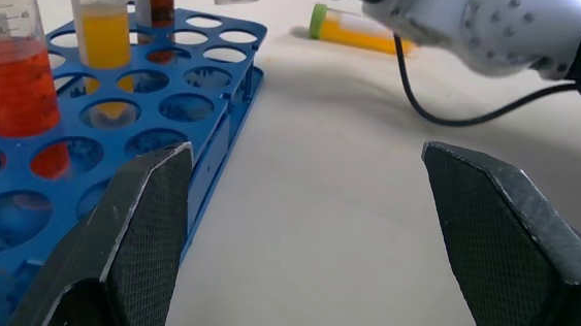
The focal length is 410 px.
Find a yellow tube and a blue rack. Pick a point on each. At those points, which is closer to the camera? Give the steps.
Yellow tube: pixel (333, 26), depth: about 42.0 cm
Blue rack: pixel (5, 217), depth: about 17.7 cm
Depths: 17.7 < 42.0
Answer: blue rack
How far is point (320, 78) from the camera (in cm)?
35.0
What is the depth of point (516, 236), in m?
0.064
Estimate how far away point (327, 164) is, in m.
0.250
